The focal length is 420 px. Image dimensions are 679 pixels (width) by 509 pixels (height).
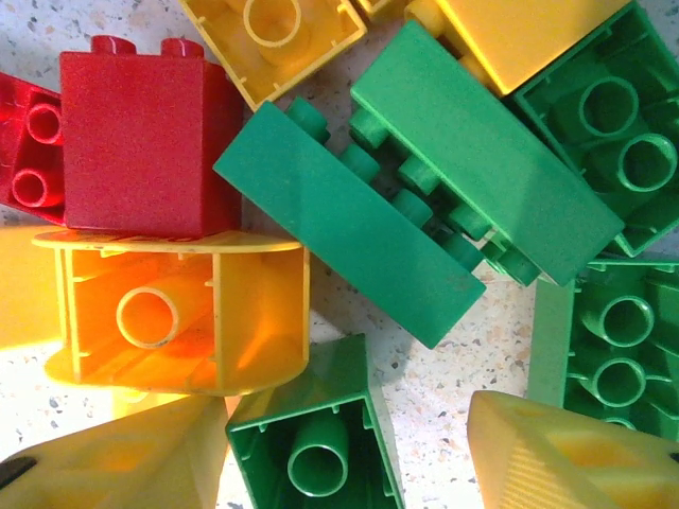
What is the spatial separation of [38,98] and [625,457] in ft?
0.471

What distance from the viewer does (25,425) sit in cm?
13.5

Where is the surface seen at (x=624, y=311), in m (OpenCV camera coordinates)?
(0.072, 0.013, 0.105)

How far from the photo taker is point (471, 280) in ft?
0.302

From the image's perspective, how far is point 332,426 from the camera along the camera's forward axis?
0.310 ft

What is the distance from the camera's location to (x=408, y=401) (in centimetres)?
12.9

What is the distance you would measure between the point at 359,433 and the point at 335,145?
0.079 m

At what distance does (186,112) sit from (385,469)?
3.51 inches

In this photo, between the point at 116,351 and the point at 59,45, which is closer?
the point at 116,351

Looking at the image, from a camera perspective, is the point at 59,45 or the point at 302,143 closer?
the point at 302,143

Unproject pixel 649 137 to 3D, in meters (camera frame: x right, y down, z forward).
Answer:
(0.071, -0.028, 0.095)

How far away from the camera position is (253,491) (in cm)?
8.8

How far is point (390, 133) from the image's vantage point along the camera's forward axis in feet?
0.299

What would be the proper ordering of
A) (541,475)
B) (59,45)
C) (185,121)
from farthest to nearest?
(59,45), (185,121), (541,475)

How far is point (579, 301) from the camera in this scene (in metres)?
0.106

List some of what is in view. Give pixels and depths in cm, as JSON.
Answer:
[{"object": "small green brick", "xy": [309, 446], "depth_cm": 8.9}]

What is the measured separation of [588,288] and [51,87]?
158 mm

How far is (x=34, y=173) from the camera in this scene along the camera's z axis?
9.9 cm
